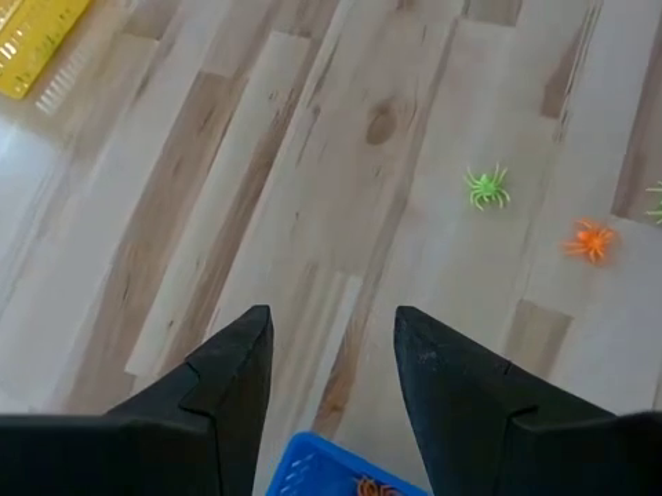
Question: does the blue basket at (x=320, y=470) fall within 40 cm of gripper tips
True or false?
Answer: True

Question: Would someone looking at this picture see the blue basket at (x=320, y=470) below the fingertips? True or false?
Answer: True

